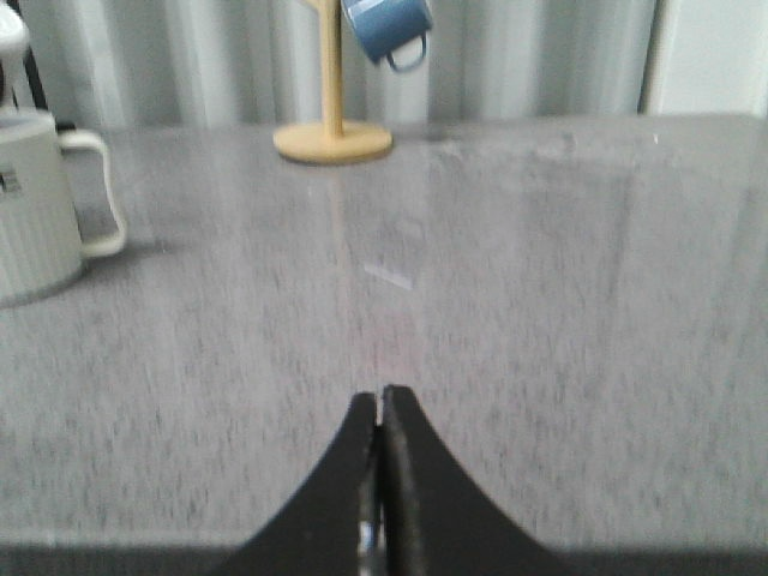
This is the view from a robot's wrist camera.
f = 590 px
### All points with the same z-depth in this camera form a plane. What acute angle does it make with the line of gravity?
About 28°

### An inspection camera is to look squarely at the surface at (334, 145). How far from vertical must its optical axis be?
About 4°

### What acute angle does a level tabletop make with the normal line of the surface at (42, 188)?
About 4°

